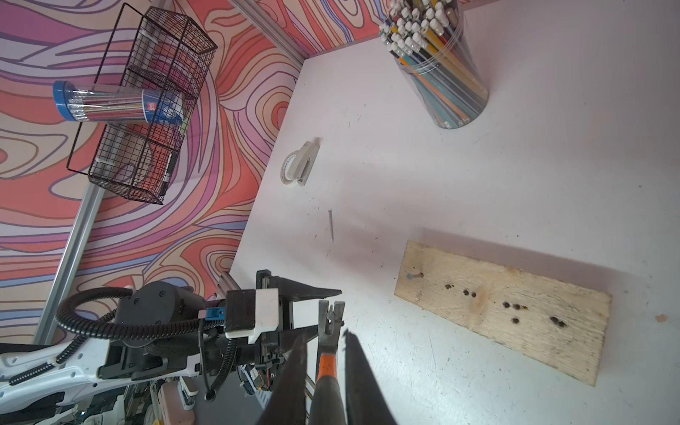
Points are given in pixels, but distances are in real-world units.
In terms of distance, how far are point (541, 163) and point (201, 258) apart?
82.1cm

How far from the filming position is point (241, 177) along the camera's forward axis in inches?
30.10

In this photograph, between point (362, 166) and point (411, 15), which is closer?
point (411, 15)

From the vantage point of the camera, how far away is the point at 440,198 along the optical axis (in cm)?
38.0

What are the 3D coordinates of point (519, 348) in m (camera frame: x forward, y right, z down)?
(0.249, 0.200, 0.133)

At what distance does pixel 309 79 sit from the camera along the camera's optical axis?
2.441 ft

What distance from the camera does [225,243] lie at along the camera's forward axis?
30.76 inches

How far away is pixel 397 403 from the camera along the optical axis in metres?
0.35

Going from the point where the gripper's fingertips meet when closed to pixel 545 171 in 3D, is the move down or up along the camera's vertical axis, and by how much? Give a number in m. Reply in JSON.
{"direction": "up", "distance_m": 0.099}

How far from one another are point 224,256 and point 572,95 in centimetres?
86.1

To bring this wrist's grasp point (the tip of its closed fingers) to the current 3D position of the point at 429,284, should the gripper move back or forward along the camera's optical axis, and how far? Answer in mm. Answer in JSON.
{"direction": "forward", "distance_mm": 227}

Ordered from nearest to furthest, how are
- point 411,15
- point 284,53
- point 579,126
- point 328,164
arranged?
point 411,15 < point 579,126 < point 328,164 < point 284,53

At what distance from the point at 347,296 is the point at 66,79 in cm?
68.6

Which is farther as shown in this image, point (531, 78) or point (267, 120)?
point (267, 120)

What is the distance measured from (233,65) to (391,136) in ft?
1.68

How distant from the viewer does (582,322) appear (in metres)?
0.23

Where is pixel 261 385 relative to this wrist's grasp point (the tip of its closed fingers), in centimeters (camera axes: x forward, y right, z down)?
(43.3, -14.9, 30.7)

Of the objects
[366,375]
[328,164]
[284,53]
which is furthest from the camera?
[284,53]

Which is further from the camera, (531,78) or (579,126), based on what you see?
(531,78)

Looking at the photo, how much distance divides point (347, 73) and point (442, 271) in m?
0.52

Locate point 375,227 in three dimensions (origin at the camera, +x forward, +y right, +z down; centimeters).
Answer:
(45.1, 8.8, 2.7)

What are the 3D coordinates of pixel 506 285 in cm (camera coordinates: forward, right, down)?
(26.8, 20.1, 7.7)

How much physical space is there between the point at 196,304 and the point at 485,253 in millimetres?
369

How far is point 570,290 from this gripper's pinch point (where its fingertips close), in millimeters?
277

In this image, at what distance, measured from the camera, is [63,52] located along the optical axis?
0.46 metres

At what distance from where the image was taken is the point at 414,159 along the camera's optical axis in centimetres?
42.8

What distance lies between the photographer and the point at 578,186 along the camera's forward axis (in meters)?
0.28
